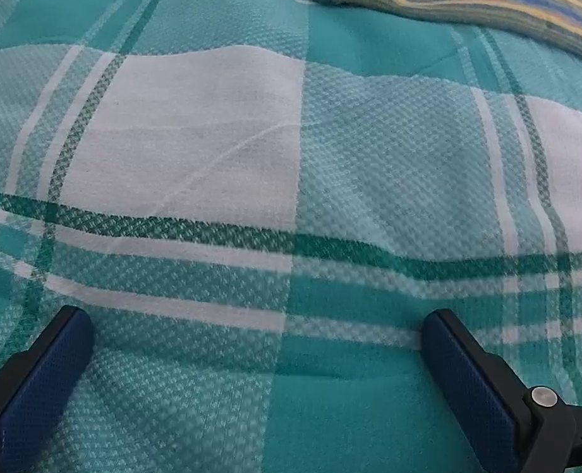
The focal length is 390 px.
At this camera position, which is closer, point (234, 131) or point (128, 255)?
point (128, 255)

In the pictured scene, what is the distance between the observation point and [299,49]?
0.141m

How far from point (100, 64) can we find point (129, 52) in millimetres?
13

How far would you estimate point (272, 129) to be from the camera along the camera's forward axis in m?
0.118

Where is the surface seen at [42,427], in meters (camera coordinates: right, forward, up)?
(-0.053, 0.066, -0.044)

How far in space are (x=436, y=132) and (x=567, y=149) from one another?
0.063 metres

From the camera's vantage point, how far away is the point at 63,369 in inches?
3.04

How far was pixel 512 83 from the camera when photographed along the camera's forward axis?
0.144 metres

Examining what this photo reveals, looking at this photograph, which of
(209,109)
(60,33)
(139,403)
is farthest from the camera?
(60,33)

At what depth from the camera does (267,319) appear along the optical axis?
9.2 centimetres

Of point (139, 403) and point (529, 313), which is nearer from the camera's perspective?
point (139, 403)

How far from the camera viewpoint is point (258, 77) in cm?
13.0

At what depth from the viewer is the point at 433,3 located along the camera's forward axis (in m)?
0.175

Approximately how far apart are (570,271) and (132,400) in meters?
0.131

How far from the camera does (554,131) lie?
13.1 cm

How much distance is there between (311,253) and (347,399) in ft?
0.124

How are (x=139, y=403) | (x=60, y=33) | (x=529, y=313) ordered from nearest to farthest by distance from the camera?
(x=139, y=403)
(x=529, y=313)
(x=60, y=33)

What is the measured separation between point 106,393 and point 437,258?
0.093 metres

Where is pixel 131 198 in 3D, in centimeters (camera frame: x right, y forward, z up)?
(-4.4, 10.1, 1.0)

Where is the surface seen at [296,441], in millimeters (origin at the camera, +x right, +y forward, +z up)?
(2, 80, -46)

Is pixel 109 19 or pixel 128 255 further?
pixel 109 19

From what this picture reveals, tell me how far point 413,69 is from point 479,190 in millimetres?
61

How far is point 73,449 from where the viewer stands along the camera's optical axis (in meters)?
0.072
